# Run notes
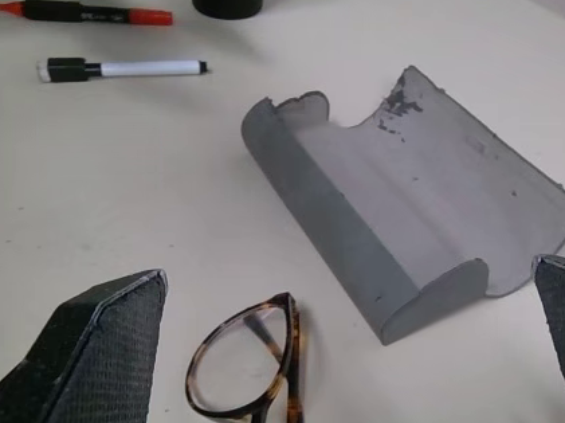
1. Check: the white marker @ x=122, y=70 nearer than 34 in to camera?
yes
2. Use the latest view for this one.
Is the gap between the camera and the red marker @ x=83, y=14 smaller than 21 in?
yes
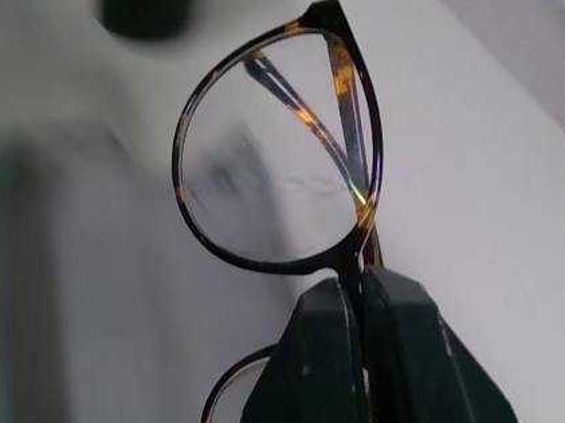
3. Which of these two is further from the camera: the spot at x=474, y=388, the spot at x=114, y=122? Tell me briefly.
The spot at x=114, y=122 is deeper.
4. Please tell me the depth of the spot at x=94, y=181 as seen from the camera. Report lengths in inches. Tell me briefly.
10.3 in.
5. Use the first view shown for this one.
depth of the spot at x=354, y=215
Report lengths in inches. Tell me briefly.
The depth is 9.6 in.
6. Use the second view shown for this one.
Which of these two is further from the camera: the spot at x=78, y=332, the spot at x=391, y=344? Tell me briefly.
The spot at x=78, y=332, I'd say.
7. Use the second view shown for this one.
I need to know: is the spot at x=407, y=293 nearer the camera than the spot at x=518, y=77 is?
yes
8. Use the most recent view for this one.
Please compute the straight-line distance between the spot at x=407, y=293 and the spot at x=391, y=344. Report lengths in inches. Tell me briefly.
Around 0.5 in, point to point.
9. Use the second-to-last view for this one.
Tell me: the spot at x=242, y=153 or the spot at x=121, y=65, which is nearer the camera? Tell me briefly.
It's the spot at x=242, y=153.
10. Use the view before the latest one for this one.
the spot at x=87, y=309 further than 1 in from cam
yes
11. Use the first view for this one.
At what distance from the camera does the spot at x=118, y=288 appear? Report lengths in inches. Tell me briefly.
That's 3.3 in.
